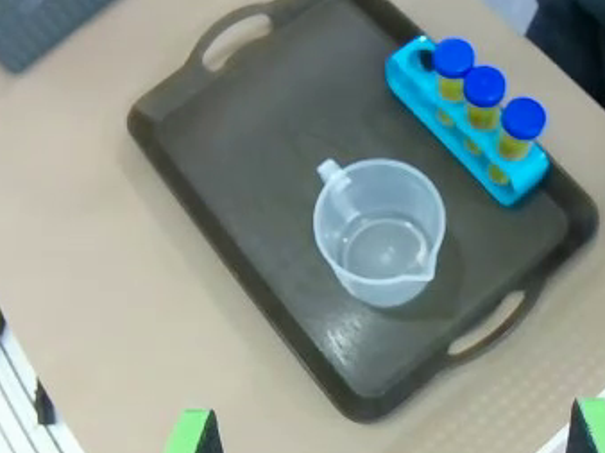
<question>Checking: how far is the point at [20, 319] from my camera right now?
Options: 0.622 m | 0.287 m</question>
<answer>0.622 m</answer>
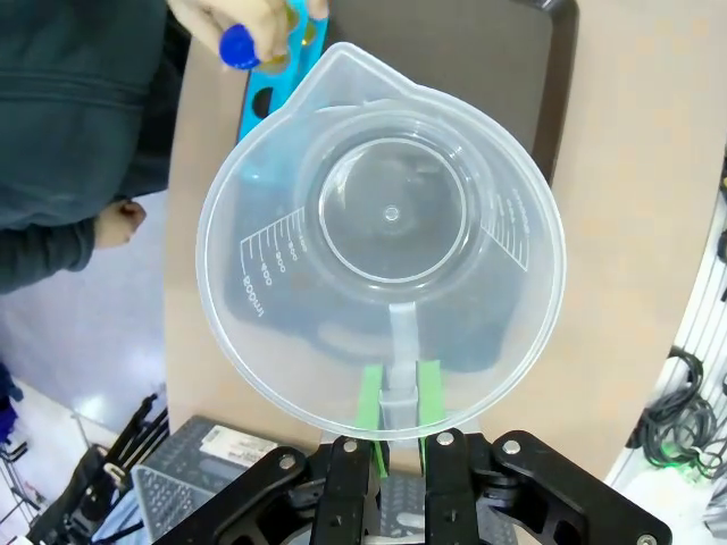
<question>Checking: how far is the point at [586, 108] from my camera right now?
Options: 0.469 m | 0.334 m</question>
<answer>0.334 m</answer>
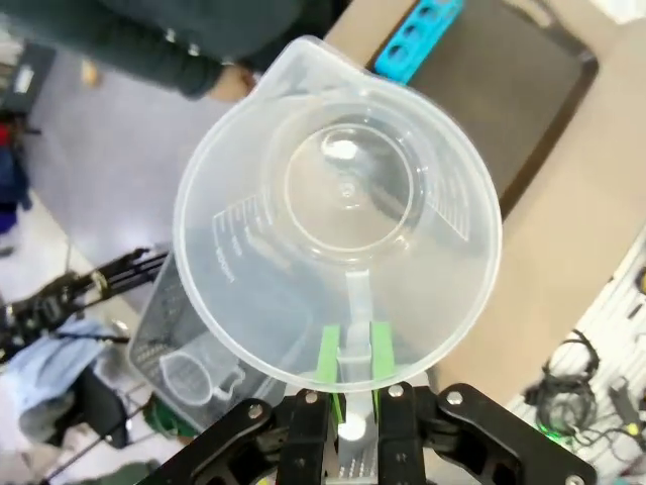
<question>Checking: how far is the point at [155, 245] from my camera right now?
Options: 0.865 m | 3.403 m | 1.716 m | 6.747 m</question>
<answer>1.716 m</answer>
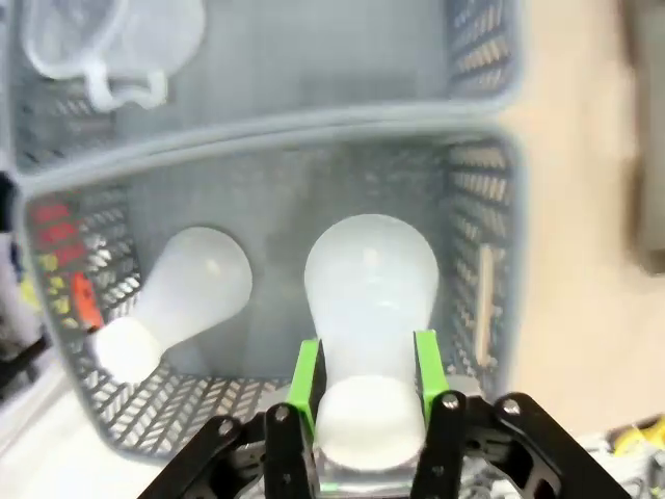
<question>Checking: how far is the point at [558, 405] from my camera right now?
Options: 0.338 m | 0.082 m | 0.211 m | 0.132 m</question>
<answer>0.338 m</answer>
